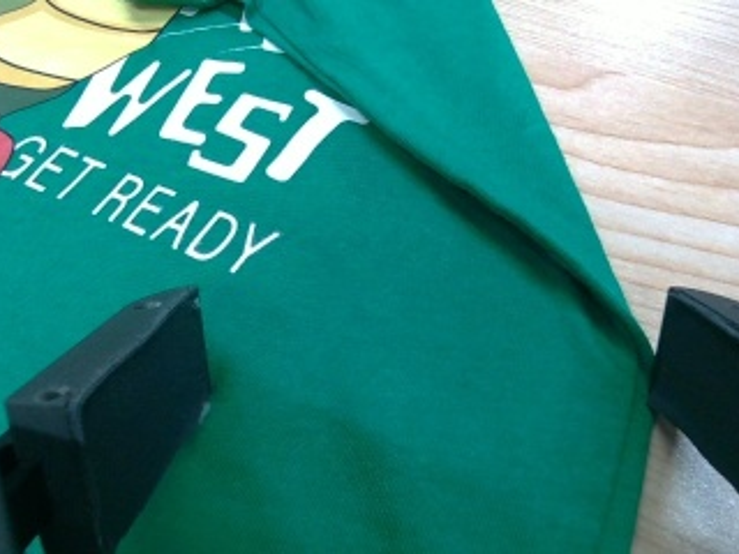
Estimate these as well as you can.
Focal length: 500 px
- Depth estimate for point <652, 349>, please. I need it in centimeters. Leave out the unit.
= 8.8
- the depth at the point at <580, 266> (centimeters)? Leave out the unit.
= 9.5
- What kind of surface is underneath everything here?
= It is a light surface with a wood-grain look.
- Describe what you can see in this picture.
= A green piece of fabric, which looks like a printed garment, lies folded on a pale wood-grain surface. It has white lettering that includes "WEST" and "GET READY", with part of a colorful cartoon-style print at the upper left. Two dark gripper fingers reach in from the lower left and the right.
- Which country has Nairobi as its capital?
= Nairobi is the capital of Kenya.
